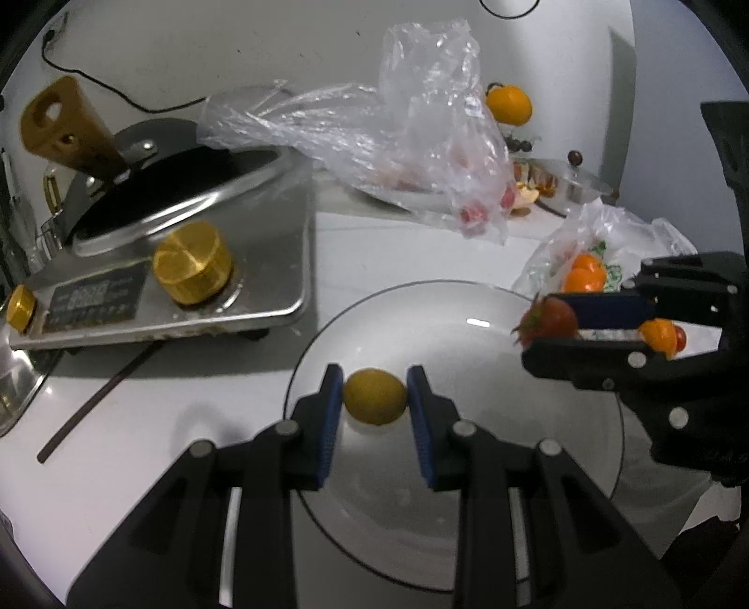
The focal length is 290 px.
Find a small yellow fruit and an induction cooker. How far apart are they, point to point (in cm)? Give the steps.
Small yellow fruit: pixel (375, 396), depth ~ 10.5 cm
Induction cooker: pixel (187, 281), depth ~ 10.7 cm
Offset in the image plane ~ 9.4 cm
Depth offset = 10.7 - 10.5 = 0.2 cm
Straight-line distance = sqrt(offset in the image plane**2 + depth offset**2) = sqrt(9.4**2 + 0.2**2) = 9.4 cm
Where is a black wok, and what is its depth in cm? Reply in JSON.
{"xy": [154, 187], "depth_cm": 19.3}
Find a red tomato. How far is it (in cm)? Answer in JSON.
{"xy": [549, 318], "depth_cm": 10.0}
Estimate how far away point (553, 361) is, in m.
0.094
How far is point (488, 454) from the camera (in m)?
0.064
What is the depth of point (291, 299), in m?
0.128
